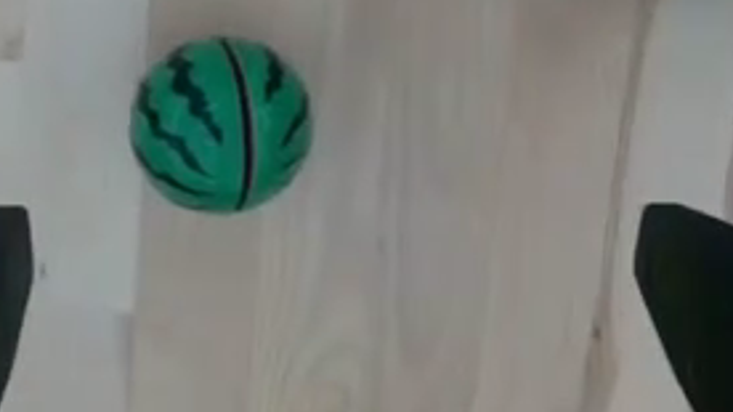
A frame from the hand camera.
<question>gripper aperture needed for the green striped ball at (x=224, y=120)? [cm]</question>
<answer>Approximately 5.9 centimetres.</answer>
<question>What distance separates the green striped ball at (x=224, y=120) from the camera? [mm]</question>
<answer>Depth: 273 millimetres.</answer>
